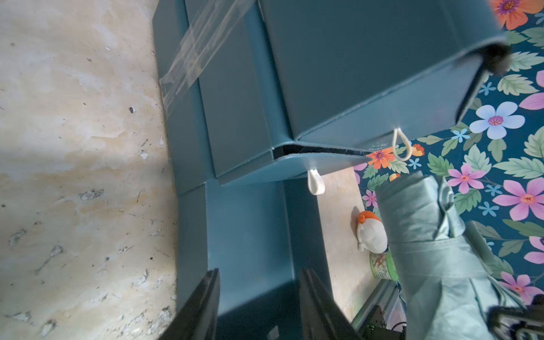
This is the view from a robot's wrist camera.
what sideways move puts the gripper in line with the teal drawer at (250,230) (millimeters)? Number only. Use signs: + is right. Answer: -17
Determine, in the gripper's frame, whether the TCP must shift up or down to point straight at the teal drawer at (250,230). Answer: down
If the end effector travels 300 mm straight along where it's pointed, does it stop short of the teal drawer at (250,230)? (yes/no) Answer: No.
